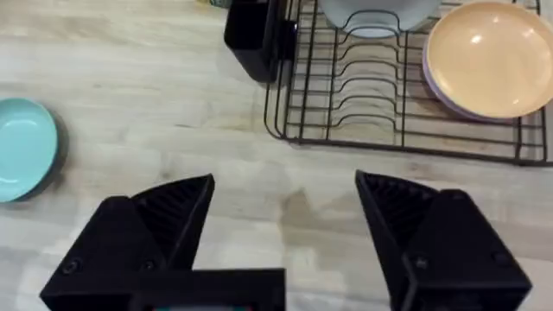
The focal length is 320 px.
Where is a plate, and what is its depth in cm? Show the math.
Pixel: (25, 149)
Endpoints: (28, 100), (28, 191)
Span in pixels = 191 - 100 = 91 px
Real span ≈ 15.3 cm
Depth = focal length · real span / span in pixels = 320 · 15.3 / 91 = 53.8 cm
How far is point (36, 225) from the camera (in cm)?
50.9
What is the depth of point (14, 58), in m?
0.577
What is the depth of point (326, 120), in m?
0.495
